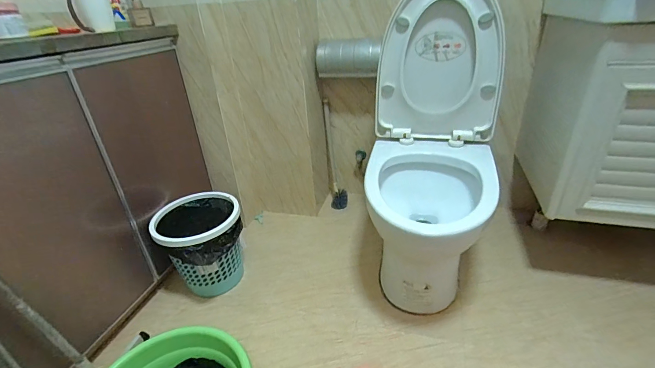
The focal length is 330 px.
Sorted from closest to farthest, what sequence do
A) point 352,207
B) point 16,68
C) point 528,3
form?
point 16,68
point 528,3
point 352,207

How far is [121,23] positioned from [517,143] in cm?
137.4

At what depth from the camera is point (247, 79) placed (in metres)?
1.184

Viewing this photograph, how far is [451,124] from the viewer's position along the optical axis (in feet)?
3.347

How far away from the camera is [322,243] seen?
1.270 metres

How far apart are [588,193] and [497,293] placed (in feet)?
1.264

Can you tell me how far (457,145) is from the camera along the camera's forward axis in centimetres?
103.5

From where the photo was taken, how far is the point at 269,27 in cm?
107.9

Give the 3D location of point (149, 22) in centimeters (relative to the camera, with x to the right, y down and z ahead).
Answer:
(-54.6, -49.6, 100.3)

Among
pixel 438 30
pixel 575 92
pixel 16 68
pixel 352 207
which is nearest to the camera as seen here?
pixel 16 68

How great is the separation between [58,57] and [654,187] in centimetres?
141.4

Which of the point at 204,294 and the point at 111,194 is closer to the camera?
the point at 111,194

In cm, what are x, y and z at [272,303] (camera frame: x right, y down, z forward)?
(-17.5, 38.0, 103.4)

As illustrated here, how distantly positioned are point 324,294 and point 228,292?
0.325m

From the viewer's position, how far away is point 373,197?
0.811 meters

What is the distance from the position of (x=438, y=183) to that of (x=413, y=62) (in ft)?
1.234

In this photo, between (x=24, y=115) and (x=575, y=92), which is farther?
(x=575, y=92)

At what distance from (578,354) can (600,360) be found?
0.144 feet

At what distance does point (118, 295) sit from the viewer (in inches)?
36.29

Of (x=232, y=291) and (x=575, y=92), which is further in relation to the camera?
(x=232, y=291)

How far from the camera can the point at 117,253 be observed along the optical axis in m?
0.918

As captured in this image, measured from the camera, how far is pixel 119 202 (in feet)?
2.998

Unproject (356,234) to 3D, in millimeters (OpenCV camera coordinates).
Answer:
(112, 197, 1272)
